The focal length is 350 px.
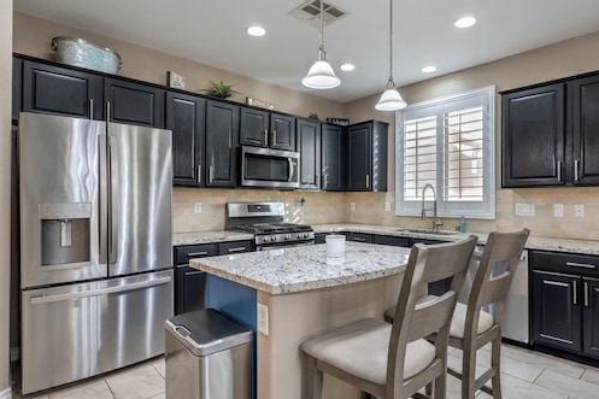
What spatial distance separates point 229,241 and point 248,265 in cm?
183

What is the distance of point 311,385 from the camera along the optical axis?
1523 millimetres

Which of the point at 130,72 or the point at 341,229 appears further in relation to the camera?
the point at 341,229

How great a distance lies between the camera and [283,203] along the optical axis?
4798 mm

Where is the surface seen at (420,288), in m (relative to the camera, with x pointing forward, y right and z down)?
(1.22, 0.43, 0.32)

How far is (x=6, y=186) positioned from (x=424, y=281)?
2.64m

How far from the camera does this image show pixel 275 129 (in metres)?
4.29

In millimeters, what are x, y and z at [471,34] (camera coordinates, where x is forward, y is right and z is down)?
(3176, 1608, -1534)

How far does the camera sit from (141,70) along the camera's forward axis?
3618mm

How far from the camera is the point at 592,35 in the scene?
10.1ft

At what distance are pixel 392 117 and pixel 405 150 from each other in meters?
0.55

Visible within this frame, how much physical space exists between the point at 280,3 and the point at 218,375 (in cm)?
264

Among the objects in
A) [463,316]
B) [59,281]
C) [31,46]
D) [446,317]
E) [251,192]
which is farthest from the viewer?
[251,192]

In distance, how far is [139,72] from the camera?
3599 millimetres

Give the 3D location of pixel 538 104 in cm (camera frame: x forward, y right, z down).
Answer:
(311, 220, -87)

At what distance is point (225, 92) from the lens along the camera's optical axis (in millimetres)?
3879

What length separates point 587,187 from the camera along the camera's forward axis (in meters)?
2.99

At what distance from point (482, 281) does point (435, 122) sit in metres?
3.12

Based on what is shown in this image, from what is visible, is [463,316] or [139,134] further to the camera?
[139,134]

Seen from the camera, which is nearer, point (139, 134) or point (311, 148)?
point (139, 134)

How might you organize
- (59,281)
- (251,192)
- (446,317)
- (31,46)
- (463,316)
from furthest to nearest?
(251,192) > (31,46) > (59,281) > (463,316) > (446,317)

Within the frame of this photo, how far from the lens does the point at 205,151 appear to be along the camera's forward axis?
3701 mm

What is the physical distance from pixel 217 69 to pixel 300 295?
3404 mm
